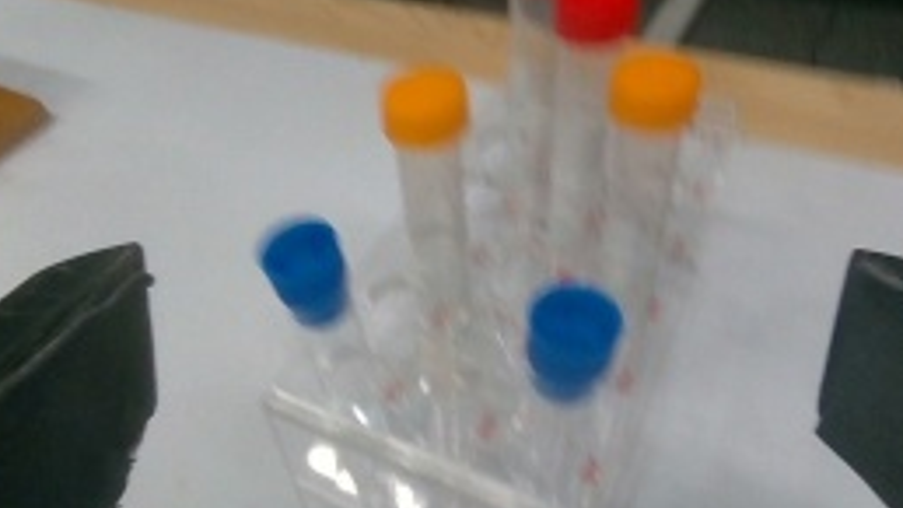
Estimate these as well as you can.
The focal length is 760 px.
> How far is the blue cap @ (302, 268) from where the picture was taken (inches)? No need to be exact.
Depth: 6 inches.
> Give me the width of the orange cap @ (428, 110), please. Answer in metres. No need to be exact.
I'd put it at 0.02 metres.
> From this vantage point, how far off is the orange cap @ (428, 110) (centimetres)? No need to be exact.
I'd estimate 17 centimetres.
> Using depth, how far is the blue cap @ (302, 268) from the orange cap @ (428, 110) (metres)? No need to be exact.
I get 0.05 metres.
